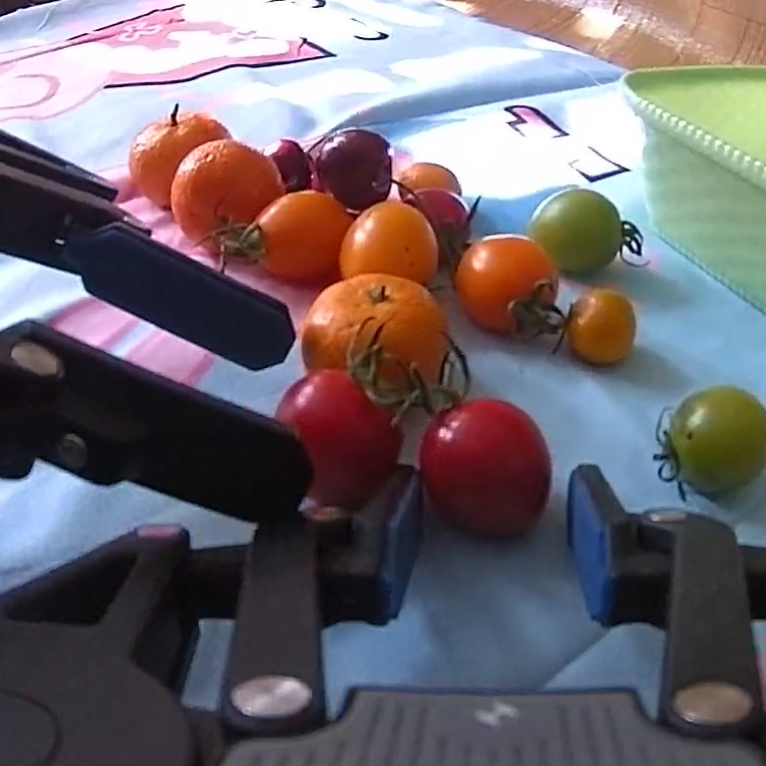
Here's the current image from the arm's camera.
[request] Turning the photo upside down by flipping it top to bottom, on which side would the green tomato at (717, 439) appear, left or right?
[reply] Right.
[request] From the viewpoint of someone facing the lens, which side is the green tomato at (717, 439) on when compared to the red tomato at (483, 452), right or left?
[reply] Left.
